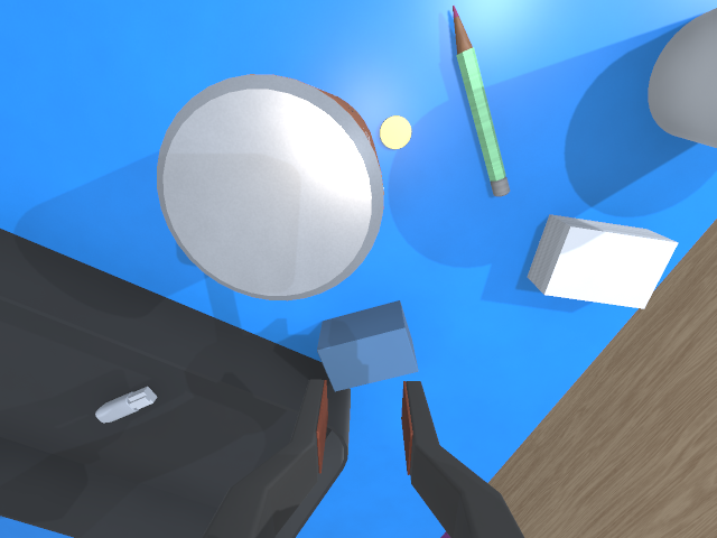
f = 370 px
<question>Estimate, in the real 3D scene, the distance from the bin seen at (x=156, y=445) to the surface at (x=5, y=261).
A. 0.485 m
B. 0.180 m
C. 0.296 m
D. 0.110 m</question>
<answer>B</answer>
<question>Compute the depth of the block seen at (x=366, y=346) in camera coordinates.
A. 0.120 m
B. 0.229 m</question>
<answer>B</answer>
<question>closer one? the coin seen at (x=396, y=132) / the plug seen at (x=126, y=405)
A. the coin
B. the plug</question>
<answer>A</answer>
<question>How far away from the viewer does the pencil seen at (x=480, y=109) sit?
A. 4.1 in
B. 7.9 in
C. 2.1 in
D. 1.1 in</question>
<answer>B</answer>
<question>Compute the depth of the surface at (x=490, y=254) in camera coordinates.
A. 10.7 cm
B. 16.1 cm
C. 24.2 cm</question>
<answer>C</answer>
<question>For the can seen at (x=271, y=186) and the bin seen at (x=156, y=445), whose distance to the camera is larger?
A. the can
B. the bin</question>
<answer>B</answer>
